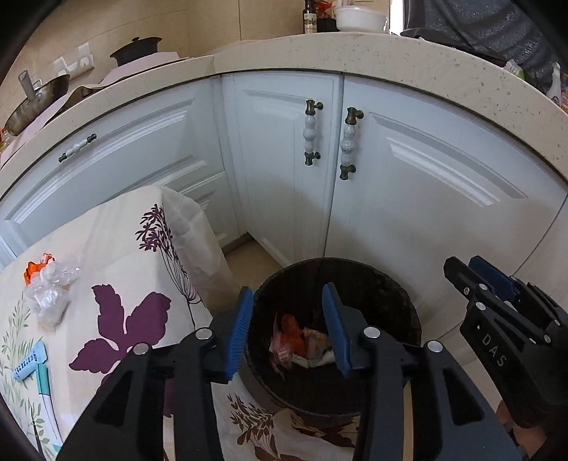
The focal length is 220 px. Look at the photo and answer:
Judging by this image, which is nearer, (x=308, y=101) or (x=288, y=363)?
(x=308, y=101)

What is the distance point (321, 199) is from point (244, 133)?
0.951 ft

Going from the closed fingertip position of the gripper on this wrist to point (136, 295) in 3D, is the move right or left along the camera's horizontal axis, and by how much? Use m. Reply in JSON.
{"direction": "left", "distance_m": 0.118}

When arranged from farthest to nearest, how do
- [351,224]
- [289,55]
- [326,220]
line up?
1. [326,220]
2. [351,224]
3. [289,55]

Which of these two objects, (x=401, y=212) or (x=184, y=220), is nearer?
(x=401, y=212)

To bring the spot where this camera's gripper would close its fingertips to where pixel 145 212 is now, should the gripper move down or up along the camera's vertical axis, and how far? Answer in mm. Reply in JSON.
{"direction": "up", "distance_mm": 63}

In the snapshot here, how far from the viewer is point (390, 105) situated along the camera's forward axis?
21.9 cm

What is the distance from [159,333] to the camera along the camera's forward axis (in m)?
0.12

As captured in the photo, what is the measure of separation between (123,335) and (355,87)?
0.38 metres

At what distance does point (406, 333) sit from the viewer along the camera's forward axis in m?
0.29

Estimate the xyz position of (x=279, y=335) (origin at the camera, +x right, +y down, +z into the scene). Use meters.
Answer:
(-0.014, 0.187, 0.389)

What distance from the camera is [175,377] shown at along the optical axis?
50 millimetres

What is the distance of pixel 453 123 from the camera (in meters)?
0.17

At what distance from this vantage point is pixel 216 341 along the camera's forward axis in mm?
74

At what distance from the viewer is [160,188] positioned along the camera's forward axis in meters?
0.25

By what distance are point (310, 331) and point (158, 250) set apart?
0.33 meters

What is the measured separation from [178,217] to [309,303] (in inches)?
11.09

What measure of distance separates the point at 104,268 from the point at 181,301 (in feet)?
0.29

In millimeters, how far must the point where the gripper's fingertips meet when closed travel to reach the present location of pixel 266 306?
237

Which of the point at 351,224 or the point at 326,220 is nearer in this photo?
the point at 351,224

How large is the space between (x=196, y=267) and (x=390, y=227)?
0.34 m

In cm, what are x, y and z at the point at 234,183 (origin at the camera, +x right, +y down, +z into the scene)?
(-18.3, -18.8, 72.3)

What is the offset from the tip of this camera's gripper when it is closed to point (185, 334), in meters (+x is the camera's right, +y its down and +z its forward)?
(-0.081, 0.042, 0.018)

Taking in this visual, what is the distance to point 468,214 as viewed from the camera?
20.5 cm

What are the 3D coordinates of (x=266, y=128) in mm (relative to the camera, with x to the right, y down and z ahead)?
(-46, -247, 443)

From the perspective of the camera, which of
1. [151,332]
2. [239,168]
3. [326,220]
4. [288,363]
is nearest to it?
[151,332]

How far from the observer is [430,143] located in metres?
0.21
